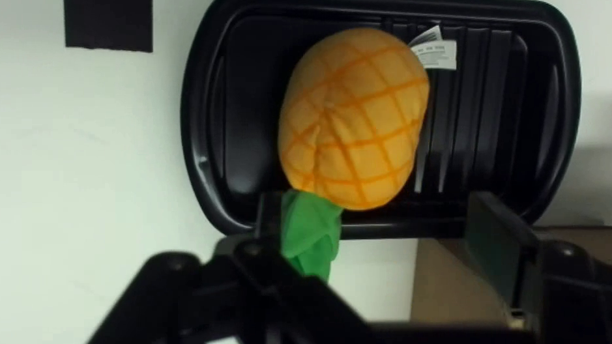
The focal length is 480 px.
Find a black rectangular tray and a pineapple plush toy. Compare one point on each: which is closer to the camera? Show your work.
Black rectangular tray: pixel (559, 51), depth ≈ 30.3 cm
Pineapple plush toy: pixel (354, 122), depth ≈ 24.5 cm
Compare the depths: 24.5 < 30.3
Closer: pineapple plush toy
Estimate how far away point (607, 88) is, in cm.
34.6
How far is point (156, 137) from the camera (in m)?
0.30
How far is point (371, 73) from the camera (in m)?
0.25
